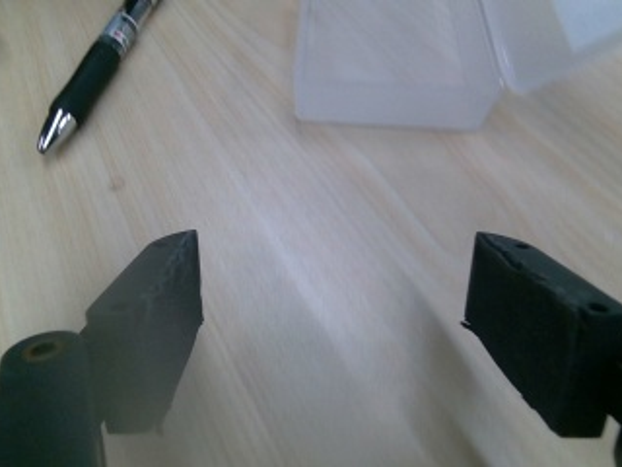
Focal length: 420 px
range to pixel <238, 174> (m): 0.146
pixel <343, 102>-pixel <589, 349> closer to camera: pixel <589, 349>
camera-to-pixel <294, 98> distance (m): 0.166
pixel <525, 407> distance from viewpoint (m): 0.110
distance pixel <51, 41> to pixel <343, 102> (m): 0.134
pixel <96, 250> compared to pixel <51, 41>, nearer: pixel <96, 250>
